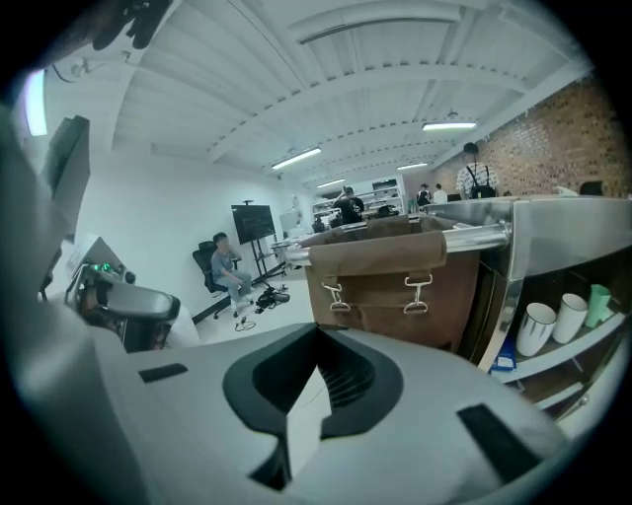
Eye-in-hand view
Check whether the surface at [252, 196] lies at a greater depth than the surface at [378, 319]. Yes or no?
yes
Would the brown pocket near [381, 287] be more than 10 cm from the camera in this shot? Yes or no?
yes
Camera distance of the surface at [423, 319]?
17.7 cm
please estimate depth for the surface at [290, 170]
402.7 cm
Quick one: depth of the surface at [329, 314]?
25.4 cm
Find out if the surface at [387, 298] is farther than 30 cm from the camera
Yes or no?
no
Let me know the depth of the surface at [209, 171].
234.7 cm
